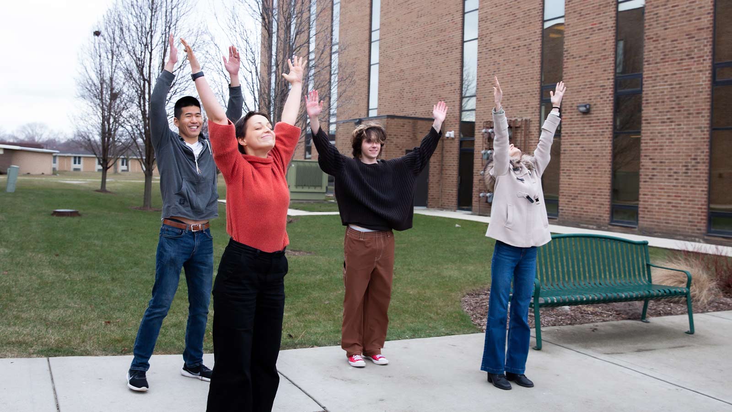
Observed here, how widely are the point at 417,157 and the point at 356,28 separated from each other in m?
24.0

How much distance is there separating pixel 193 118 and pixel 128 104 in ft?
66.3

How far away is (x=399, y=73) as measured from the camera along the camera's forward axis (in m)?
25.4

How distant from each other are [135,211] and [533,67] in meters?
12.8

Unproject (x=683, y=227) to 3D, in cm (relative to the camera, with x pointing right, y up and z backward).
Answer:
(745, -51, -1469)

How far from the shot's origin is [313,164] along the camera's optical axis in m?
26.2

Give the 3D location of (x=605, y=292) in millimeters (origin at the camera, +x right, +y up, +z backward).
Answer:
(2429, -873, -6328)

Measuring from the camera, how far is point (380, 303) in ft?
16.6

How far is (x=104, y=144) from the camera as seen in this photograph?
26.8 metres

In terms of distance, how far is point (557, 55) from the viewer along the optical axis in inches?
717

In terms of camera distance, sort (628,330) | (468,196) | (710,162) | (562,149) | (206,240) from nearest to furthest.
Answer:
(206,240), (628,330), (710,162), (562,149), (468,196)

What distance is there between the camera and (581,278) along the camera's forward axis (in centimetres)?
664

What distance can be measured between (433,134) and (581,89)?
13.4 m

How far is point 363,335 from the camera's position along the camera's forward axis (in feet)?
16.8

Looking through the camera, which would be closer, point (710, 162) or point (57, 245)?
point (57, 245)

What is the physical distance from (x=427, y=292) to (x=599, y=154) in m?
10.5

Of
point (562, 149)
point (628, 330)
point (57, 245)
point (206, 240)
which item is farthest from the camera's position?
point (562, 149)

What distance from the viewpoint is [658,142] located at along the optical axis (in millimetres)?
15102

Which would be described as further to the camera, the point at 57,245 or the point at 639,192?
the point at 639,192

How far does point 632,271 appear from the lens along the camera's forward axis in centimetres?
698

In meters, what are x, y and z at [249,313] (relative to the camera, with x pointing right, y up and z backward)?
(-0.60, -0.55, -3.19)

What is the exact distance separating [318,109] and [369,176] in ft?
2.73
